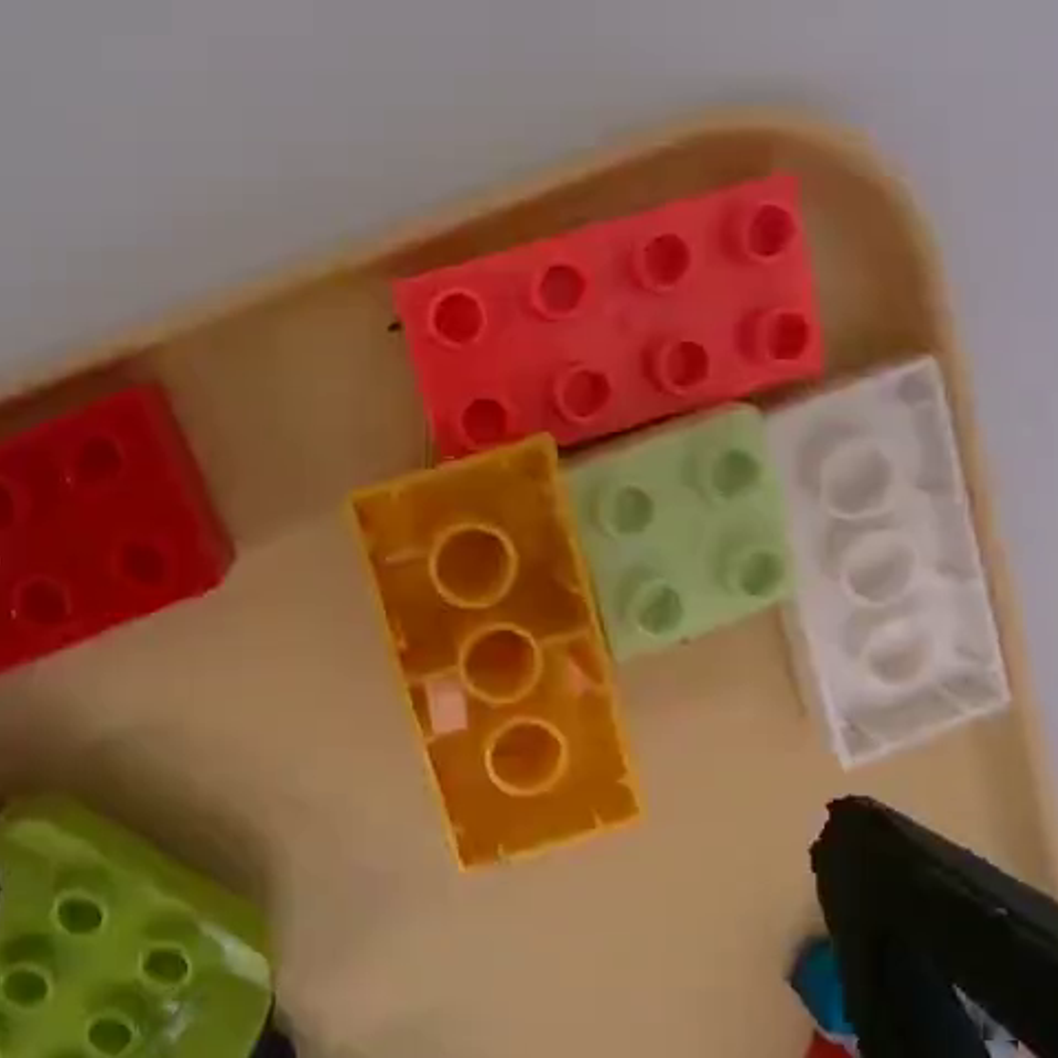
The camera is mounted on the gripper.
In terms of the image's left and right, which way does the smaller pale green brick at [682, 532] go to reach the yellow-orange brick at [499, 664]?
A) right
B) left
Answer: B
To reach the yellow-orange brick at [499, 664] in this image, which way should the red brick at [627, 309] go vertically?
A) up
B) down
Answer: B
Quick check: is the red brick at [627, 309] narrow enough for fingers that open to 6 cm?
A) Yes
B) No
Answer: A
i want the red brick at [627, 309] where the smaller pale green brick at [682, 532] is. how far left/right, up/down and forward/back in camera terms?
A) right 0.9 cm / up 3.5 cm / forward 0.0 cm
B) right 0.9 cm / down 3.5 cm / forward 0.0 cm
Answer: B
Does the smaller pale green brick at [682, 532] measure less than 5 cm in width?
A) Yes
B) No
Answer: A
